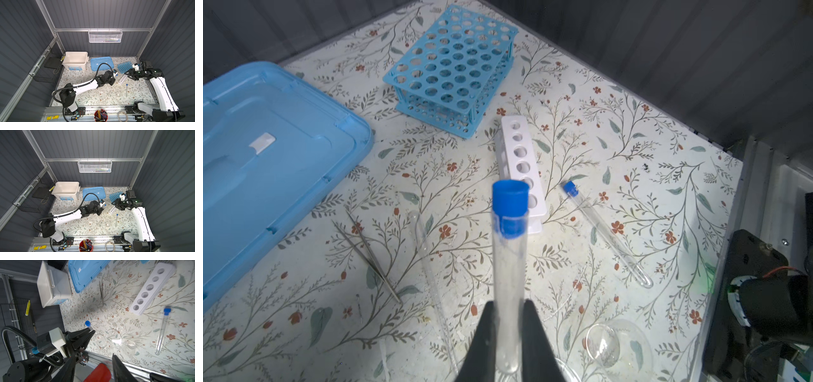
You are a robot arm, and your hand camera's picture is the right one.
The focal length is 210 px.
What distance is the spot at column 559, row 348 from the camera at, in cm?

23.6 cm

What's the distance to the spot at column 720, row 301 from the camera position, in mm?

272 mm

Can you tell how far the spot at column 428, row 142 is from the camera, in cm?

32.6 cm

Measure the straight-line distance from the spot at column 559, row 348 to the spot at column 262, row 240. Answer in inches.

13.9 in

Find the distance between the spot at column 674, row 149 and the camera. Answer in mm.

372 mm

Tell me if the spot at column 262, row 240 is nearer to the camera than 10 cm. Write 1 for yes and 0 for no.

0

